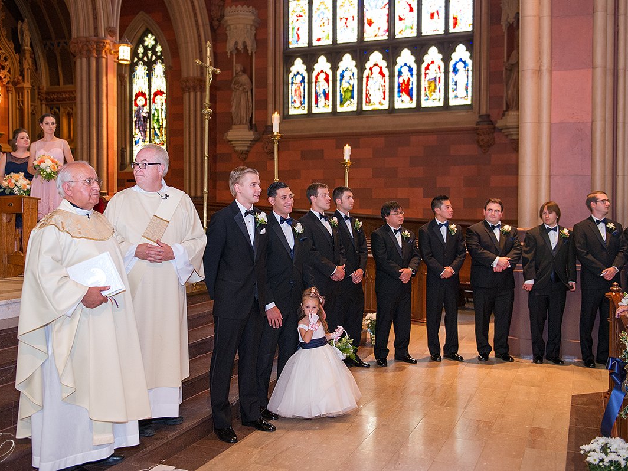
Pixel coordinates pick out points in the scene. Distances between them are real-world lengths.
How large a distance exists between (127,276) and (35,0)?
14.0 metres

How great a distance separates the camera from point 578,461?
4.02 m

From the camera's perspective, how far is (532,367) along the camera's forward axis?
21.5ft

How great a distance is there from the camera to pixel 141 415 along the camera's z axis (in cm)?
366

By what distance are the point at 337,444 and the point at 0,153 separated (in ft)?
17.4

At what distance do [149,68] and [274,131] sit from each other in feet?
30.5

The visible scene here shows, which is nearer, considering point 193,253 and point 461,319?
point 193,253

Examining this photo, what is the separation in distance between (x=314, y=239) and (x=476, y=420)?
2.21 meters

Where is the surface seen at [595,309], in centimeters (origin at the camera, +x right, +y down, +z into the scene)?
(285, 75, 661)

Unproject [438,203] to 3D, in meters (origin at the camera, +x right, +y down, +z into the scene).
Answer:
(1.32, -0.33, 6.96)

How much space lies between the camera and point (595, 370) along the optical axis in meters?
6.38

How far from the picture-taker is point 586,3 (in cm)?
681

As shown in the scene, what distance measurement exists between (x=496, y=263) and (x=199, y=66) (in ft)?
30.7

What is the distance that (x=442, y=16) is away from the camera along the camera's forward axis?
1254cm

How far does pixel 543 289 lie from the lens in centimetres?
670

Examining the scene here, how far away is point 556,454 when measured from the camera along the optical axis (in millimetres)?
4148

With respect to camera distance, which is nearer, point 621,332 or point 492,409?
point 621,332

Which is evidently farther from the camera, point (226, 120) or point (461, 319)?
point (226, 120)

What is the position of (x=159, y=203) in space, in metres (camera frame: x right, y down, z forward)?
(-0.99, -0.20, 4.19)

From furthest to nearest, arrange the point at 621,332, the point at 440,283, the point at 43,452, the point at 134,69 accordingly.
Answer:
the point at 134,69, the point at 440,283, the point at 621,332, the point at 43,452

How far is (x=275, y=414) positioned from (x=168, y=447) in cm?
103

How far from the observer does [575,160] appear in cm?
687

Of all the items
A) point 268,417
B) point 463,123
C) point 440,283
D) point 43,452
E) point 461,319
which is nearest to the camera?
point 43,452
